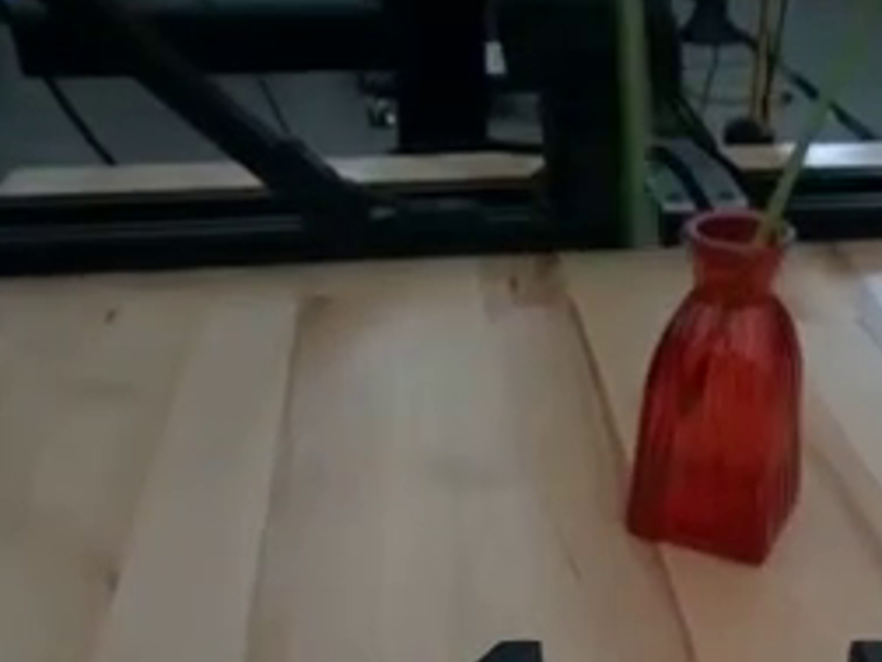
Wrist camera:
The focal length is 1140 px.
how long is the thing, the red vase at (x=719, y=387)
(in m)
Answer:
0.11
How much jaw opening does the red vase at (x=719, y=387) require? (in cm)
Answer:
5
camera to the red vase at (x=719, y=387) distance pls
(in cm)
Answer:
37
